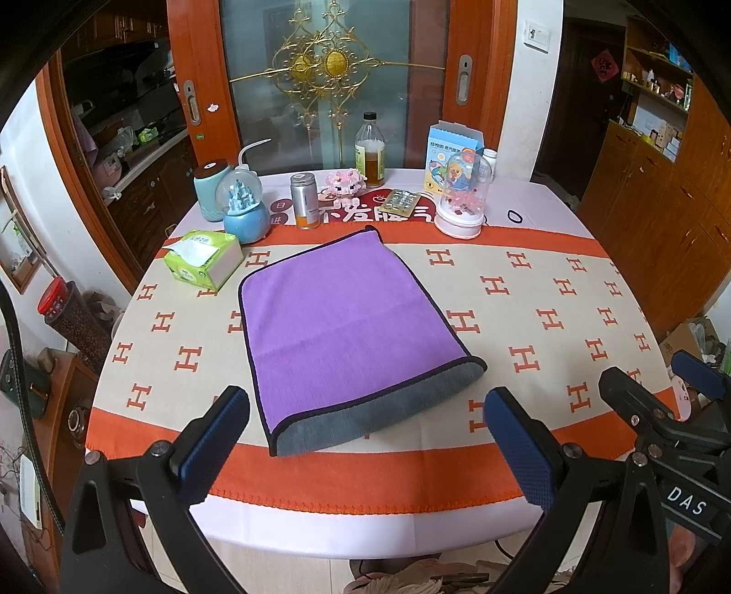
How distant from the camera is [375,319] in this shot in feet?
1.365

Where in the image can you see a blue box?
[450,146]

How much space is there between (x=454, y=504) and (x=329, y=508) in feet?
0.474

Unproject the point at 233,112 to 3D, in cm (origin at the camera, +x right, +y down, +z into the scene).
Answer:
(-37.6, -56.9, 59.7)

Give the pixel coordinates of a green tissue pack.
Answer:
(203, 258)

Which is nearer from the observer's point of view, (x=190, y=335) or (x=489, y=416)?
(x=489, y=416)

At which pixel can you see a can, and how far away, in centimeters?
(304, 201), 51.4 centimeters

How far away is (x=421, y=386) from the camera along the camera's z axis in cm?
33.1

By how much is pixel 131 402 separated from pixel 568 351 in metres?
0.723

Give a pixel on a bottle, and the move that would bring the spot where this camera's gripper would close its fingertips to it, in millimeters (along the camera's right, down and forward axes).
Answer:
(370, 158), offset (16, -399, 477)

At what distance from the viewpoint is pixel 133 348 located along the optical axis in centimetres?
38.1

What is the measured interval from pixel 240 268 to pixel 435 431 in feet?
1.427

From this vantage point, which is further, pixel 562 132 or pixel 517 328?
pixel 562 132

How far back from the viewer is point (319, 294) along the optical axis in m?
0.444

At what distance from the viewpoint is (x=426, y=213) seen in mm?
602

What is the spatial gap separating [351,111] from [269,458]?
833 mm

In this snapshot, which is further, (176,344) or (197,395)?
(176,344)

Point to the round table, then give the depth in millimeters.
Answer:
(571, 320), 414 millimeters

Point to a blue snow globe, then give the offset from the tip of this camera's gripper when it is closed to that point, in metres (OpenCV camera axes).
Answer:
(245,213), offset (-0.232, -0.223, 0.361)

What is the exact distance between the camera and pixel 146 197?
3.741ft

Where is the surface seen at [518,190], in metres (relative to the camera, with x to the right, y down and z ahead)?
(0.473, -0.366, 0.712)

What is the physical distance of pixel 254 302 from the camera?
436 mm

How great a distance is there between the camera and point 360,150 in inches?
23.44
